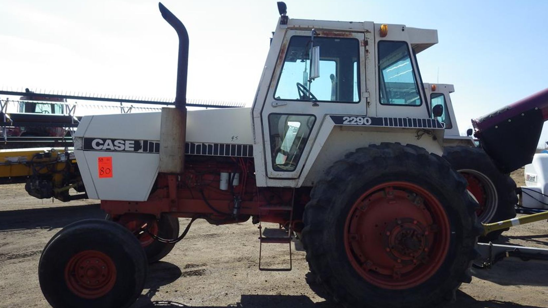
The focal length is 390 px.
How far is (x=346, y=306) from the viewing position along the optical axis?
11.0 feet

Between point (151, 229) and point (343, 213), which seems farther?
point (151, 229)

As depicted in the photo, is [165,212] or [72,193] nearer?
[165,212]

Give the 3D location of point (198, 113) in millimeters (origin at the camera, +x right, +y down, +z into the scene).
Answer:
(-791, -427, 4084)

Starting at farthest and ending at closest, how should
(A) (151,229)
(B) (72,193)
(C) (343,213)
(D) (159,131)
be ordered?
(B) (72,193)
(A) (151,229)
(D) (159,131)
(C) (343,213)

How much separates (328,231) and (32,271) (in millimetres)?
3882

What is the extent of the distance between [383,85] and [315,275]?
1.97 m

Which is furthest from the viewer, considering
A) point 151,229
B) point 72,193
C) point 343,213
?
point 72,193

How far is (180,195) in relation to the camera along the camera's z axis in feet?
13.7

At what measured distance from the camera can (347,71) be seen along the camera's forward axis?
3931 mm

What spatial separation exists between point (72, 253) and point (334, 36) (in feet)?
10.4

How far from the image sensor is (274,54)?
3.81 m

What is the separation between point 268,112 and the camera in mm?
3766

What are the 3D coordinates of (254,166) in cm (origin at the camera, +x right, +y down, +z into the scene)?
(-19, 13, 387)

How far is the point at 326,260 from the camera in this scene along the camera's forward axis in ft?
10.8

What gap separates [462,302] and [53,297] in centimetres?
383

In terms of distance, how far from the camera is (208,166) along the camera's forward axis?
4.20m

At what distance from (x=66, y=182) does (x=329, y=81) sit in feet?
23.5

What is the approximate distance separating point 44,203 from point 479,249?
33.0 ft

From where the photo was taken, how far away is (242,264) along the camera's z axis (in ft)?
16.7

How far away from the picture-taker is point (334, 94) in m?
3.85

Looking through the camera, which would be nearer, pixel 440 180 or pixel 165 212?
pixel 440 180

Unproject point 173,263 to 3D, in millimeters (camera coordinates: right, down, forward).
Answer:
(-1320, 1448, 5130)
